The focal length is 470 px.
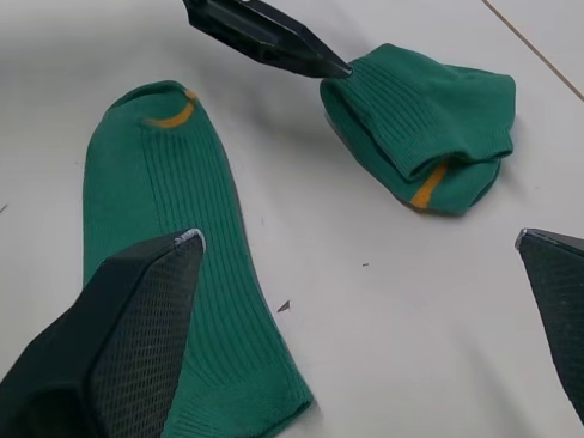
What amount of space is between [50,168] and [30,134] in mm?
30

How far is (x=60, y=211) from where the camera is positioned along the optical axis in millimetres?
242

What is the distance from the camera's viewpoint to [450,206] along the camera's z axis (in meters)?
0.229

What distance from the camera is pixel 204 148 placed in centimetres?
24.8

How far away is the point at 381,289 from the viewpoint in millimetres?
216

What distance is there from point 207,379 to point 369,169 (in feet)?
0.434

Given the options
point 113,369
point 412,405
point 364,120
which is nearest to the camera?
point 113,369

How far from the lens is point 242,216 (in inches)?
9.28

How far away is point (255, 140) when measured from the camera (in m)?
0.264

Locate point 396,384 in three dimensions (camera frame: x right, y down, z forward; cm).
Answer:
(4.3, 6.8, 19.2)

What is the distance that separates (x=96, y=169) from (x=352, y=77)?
0.146 m

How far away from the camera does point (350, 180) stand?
250 mm

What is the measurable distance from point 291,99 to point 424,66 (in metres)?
0.081

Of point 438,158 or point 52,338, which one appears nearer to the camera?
point 52,338

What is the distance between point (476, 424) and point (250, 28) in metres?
0.193

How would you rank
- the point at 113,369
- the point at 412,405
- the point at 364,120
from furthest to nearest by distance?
the point at 364,120 → the point at 412,405 → the point at 113,369

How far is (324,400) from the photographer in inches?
7.44

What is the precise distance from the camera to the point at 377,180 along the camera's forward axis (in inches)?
9.83

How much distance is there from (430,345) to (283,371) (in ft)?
0.210

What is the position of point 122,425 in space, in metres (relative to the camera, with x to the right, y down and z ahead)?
(-0.023, 0.028, 0.067)

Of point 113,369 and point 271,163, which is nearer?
point 113,369

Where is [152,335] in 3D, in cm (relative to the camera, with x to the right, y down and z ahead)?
(-2.2, 1.9, 7.7)

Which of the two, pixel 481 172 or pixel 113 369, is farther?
pixel 481 172
